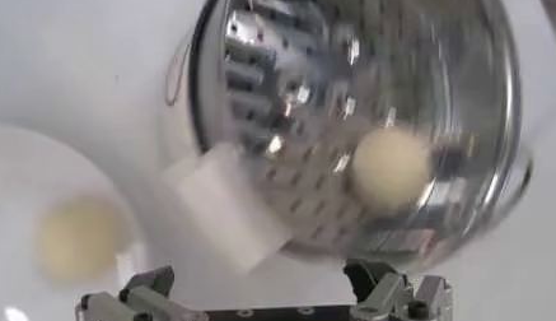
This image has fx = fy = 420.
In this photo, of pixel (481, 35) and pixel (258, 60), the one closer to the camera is pixel (258, 60).
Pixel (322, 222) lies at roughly 37.4 cm from the camera.
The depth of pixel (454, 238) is 35.2 cm.
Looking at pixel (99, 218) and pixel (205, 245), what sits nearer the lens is pixel (99, 218).
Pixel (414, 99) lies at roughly 43.1 cm from the camera.
